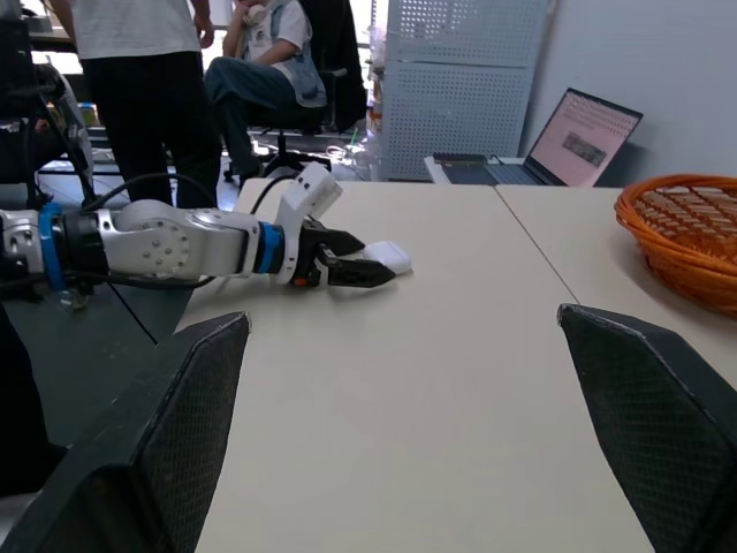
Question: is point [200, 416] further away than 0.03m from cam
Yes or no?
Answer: yes

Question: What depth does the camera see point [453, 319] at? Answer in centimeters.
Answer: 41

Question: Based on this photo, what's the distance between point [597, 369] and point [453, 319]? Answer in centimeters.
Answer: 32

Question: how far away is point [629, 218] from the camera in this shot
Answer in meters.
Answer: 0.45

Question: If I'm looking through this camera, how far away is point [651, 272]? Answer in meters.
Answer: 0.49

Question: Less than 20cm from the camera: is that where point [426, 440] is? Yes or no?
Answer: no

